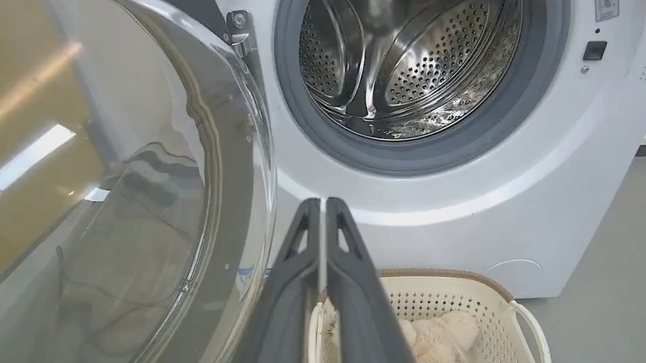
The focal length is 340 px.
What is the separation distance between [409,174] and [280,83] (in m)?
0.224

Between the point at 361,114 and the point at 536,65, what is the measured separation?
0.485 metres

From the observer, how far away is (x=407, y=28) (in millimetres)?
744

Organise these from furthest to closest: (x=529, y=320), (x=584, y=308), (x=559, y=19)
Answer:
(x=584, y=308) → (x=529, y=320) → (x=559, y=19)

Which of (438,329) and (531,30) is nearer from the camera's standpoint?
(531,30)

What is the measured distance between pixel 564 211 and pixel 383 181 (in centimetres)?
28.5

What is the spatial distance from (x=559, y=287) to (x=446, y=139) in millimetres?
389

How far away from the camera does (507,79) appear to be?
17.84 inches

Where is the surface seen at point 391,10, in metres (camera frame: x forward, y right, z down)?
(0.729, 0.147, -0.366)

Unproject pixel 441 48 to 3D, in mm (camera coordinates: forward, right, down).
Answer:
(758, 264, -297)

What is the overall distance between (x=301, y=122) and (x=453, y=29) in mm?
483

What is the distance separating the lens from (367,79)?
0.813 meters

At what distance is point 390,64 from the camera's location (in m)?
0.788

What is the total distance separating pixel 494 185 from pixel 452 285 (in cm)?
18.4

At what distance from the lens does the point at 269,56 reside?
16.33 inches

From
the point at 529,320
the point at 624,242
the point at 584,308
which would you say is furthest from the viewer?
the point at 624,242

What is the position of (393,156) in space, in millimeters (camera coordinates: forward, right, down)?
(502, 104, -36)

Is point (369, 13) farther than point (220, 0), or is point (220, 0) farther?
point (369, 13)

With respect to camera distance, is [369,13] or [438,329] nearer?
[438,329]

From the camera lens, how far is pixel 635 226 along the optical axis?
80.2 centimetres

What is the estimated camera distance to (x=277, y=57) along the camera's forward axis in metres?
0.413

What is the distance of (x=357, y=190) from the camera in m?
0.522

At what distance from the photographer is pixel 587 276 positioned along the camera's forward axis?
2.299ft
